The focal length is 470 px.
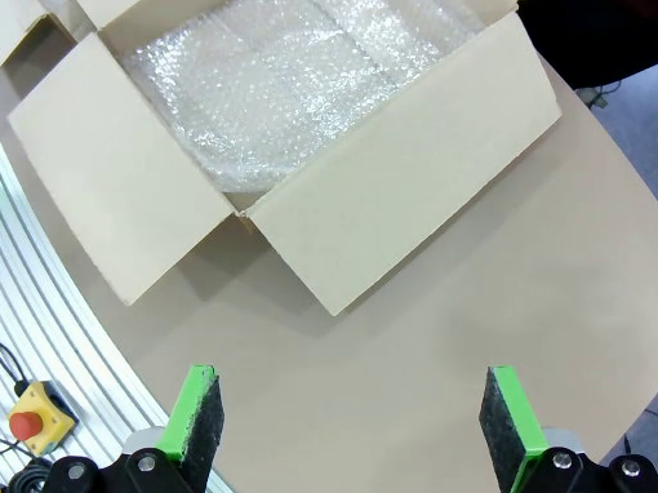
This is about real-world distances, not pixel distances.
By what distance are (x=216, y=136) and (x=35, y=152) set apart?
0.625 ft

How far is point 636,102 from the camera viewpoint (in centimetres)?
144.2

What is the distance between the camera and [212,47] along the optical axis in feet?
1.622

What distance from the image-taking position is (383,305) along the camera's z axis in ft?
1.521

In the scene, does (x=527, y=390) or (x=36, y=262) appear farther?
(x=36, y=262)

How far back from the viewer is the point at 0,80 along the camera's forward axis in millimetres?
498

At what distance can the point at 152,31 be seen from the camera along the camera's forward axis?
46.9cm

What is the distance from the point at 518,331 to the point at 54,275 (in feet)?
2.063

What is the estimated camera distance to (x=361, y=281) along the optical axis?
438 millimetres

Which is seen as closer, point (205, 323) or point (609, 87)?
point (205, 323)

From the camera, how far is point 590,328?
46.4 cm

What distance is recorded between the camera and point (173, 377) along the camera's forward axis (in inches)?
17.72

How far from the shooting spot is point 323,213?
0.404 meters

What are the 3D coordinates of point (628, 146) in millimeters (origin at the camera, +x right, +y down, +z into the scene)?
(1075, -374, 1417)

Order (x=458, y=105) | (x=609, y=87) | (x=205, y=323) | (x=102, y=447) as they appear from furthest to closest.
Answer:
1. (x=609, y=87)
2. (x=102, y=447)
3. (x=205, y=323)
4. (x=458, y=105)

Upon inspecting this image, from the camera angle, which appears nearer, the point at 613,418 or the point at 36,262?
the point at 613,418

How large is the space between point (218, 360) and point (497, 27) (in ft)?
1.440

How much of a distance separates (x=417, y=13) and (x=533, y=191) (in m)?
0.249

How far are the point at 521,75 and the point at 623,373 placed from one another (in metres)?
0.362

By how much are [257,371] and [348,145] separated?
0.236 m

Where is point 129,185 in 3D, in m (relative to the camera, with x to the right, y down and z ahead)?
(-0.174, -0.054, 0.380)

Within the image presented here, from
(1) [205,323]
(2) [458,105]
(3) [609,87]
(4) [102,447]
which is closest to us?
(2) [458,105]

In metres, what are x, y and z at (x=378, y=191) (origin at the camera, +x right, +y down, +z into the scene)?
(0.044, -0.050, 0.418)
